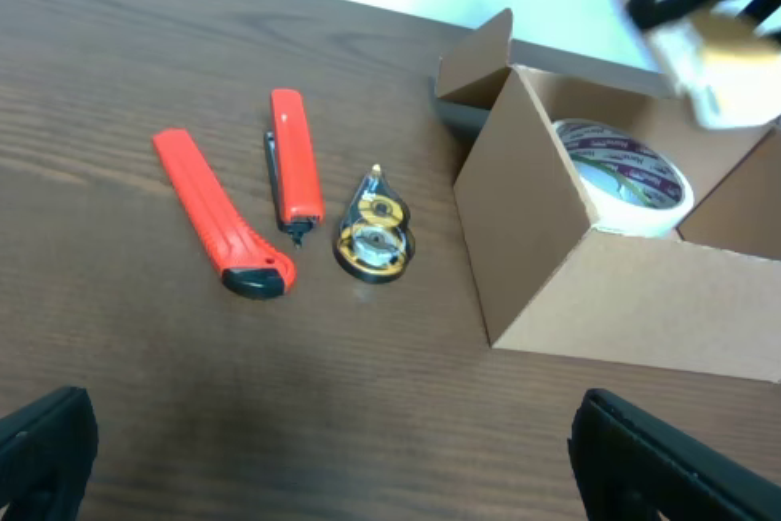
Q: Scanning the image from left to right, would you reach the white tape roll after or before the gripper?
A: After
Q: If this image is rotated 90 degrees clockwise, would the white tape roll end up above or below the gripper?
A: Below
